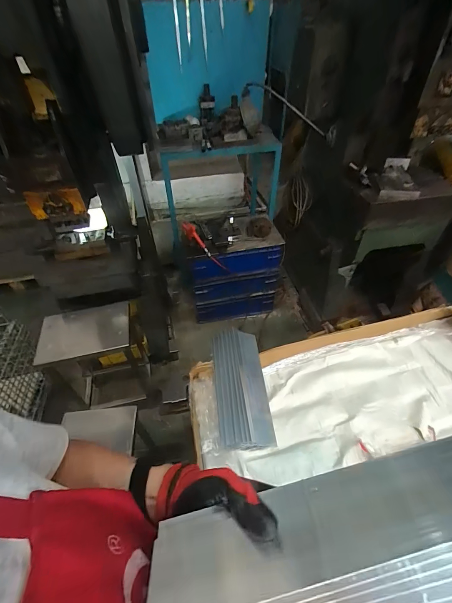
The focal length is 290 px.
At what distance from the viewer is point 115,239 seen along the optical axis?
3.726ft

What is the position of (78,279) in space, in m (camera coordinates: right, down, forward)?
(-0.578, -0.087, 1.137)

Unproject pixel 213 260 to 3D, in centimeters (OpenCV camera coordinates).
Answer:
(-6.3, -20.5, 143.6)

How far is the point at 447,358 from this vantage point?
875 millimetres

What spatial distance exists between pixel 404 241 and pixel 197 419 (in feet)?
3.756

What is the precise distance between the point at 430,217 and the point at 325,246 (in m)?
0.434

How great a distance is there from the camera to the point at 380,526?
0.709 ft

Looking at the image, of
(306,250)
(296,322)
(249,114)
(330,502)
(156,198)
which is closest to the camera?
(330,502)

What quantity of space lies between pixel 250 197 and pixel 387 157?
4.395ft

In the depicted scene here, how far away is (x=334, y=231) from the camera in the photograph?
4.530 ft

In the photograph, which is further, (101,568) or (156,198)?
(156,198)

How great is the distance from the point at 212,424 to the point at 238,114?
1.202 metres

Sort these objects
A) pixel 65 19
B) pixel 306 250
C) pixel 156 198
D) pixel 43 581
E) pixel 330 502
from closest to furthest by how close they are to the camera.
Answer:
pixel 43 581, pixel 330 502, pixel 65 19, pixel 306 250, pixel 156 198

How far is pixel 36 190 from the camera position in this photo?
903 mm

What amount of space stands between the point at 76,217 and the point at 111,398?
885mm

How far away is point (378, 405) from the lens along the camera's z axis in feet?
2.606

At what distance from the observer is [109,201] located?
119.7cm

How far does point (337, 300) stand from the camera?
1643mm

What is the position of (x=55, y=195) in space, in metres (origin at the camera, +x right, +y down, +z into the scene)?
(-0.528, -0.327, 0.901)

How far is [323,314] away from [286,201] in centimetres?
75.0

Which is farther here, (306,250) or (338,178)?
(306,250)

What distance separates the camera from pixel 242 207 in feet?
8.060

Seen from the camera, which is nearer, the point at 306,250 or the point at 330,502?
the point at 330,502
